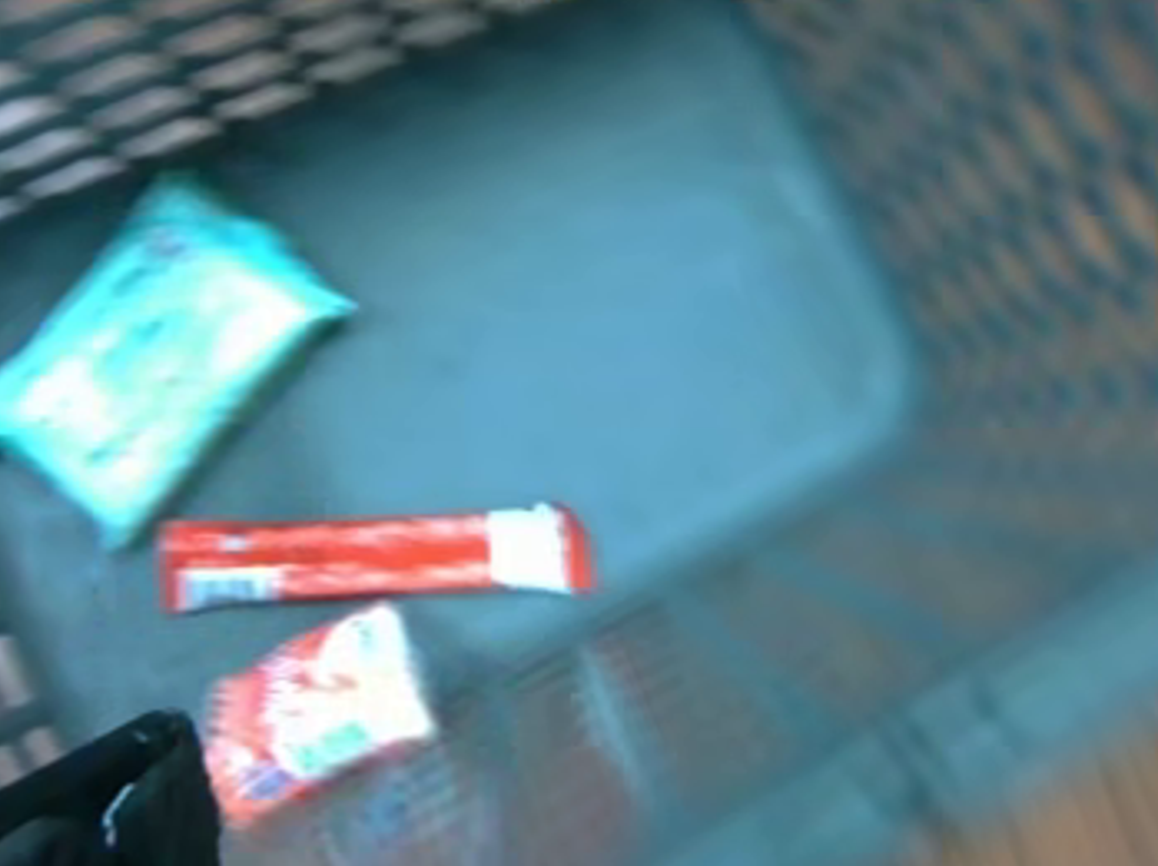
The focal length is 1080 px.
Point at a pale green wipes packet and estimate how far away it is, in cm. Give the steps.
Position in the image: (194, 306)
Endpoints: (47, 473), (267, 230)
Span in pixels = sqrt((267 - 47)^2 + (473 - 230)^2) = 328 px
True span: about 11.9 cm
Depth = focal length * true span / span in pixels = 1080 * 11.9 / 328 = 39.2 cm
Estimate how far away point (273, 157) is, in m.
0.43
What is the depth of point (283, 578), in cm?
40.3
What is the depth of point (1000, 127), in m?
0.34
